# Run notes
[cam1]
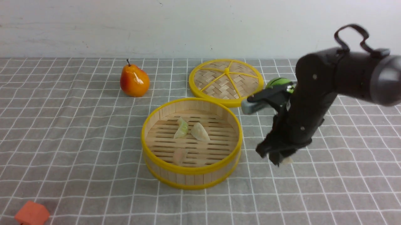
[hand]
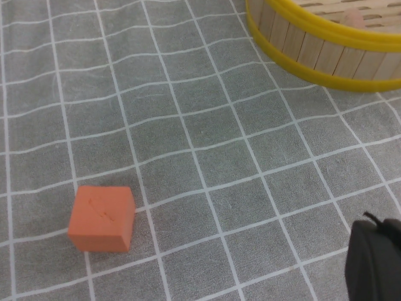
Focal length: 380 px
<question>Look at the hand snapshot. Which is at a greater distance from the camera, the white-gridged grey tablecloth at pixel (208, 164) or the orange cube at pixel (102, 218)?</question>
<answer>The white-gridged grey tablecloth.</answer>
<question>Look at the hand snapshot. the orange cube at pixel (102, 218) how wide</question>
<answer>~43 mm.</answer>
